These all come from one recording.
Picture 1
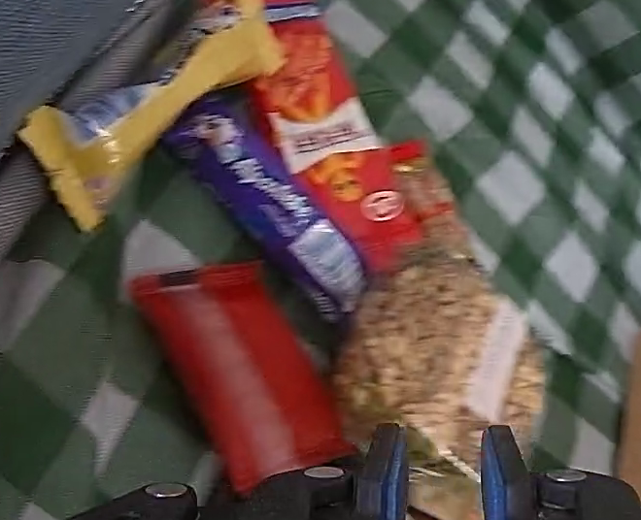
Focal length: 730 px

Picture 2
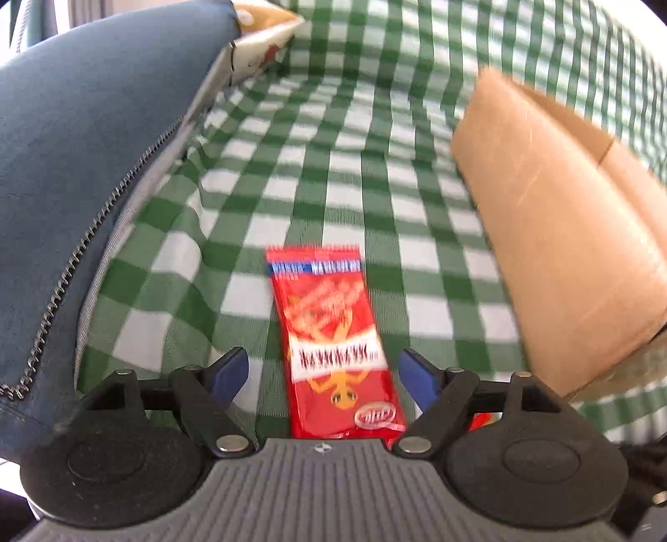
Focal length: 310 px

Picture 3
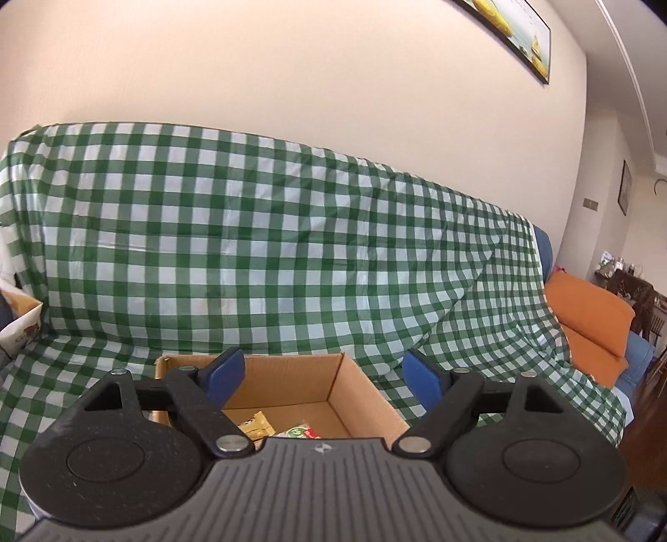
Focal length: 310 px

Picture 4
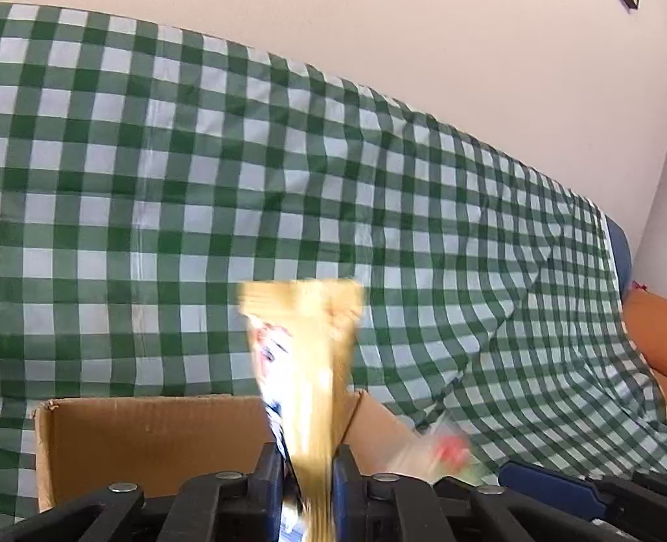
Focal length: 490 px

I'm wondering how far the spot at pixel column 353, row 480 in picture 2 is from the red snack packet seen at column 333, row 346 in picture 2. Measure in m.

0.118m

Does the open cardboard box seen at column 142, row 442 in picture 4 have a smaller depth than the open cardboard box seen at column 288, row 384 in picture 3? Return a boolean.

true

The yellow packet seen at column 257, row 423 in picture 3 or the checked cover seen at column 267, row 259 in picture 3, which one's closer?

the yellow packet

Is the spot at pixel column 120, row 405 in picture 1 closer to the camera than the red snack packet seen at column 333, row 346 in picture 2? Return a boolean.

false

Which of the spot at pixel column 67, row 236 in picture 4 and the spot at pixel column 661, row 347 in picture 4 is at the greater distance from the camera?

the spot at pixel column 661, row 347 in picture 4

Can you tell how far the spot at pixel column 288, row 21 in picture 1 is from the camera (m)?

0.320m

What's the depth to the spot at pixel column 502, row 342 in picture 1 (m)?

0.263m

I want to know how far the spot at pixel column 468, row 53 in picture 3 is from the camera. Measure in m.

0.830m

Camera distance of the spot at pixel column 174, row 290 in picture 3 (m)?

0.533m

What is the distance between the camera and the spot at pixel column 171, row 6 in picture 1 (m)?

0.274m

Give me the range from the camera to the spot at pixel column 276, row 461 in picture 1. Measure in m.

0.222m

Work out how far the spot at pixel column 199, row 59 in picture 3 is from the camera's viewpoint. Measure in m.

0.562m

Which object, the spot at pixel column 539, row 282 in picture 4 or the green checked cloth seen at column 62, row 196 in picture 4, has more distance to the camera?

the spot at pixel column 539, row 282 in picture 4

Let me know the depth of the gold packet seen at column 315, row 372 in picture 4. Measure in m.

0.136m

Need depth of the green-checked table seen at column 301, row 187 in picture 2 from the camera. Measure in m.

0.274m

